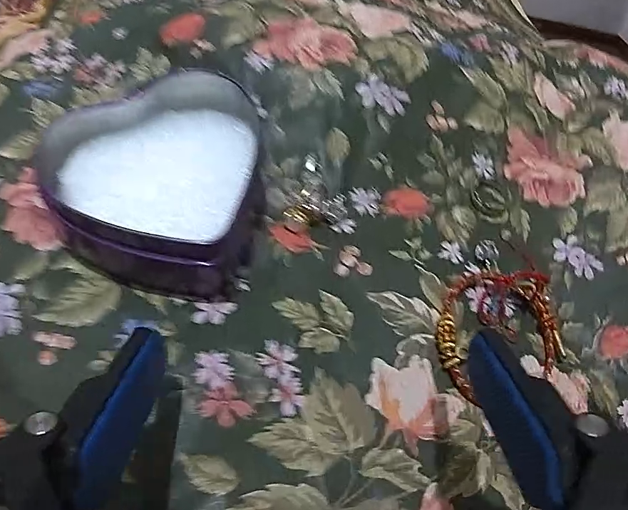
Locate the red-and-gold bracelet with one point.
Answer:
(500, 323)

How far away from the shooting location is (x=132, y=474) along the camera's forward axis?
116 mm

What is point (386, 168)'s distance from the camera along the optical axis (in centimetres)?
21.4

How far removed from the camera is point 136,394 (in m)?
0.09

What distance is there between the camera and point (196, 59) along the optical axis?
225 millimetres

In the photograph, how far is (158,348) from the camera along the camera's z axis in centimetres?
10.9

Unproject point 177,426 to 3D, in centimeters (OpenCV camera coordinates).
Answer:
(-4.4, 5.6, 12.9)

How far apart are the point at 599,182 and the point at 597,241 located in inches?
1.60

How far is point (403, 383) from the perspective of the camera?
15.4 cm

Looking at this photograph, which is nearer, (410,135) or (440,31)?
(410,135)

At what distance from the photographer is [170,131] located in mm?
180

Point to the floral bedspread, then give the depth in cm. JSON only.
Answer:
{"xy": [385, 102], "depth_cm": 21.9}

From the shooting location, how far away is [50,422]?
0.07 meters

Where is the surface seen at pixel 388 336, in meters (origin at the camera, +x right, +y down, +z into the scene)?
(0.028, 0.031, 0.164)

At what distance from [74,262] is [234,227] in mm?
76

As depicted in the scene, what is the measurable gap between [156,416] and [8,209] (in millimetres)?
122

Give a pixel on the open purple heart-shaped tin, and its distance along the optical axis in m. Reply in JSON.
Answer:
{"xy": [154, 187], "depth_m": 0.160}

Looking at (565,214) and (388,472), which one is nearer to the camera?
(388,472)

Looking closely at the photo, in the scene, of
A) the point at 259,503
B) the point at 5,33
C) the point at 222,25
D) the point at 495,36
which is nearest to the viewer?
the point at 259,503

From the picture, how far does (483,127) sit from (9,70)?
0.30 meters
